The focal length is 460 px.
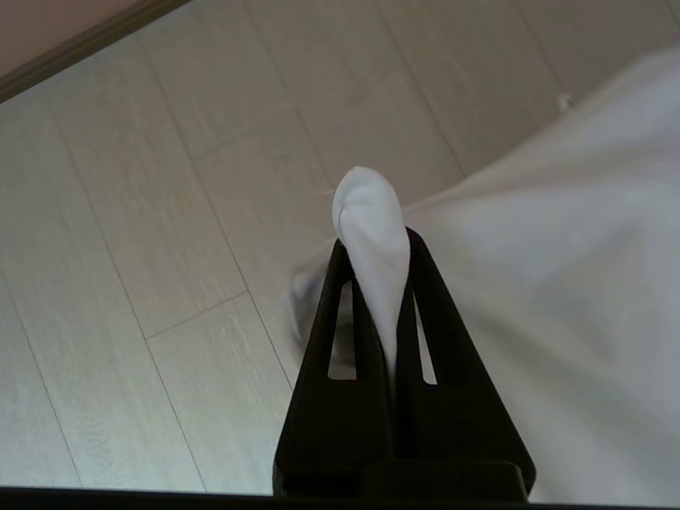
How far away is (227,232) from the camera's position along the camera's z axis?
0.758 metres

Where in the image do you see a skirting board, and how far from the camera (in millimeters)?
(24, 71), 772 millimeters

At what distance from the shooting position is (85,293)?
0.787 metres

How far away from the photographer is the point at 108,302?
2.558ft

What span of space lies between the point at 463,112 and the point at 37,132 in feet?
2.444

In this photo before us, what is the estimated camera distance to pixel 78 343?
0.782 m

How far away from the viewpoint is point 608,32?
2.294 ft

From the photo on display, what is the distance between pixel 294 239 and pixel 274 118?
0.668 feet

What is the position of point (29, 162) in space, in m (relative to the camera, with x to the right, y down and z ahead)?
(-0.560, -0.166, 0.820)

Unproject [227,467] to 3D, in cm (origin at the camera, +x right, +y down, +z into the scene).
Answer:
(-18.2, 34.4, 73.2)

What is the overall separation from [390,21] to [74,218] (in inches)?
24.93

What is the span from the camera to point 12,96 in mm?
809

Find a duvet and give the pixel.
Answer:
[370, 213]

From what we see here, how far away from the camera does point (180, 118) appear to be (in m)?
0.784

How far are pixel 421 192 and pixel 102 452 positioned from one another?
0.687 m

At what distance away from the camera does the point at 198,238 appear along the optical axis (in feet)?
2.510
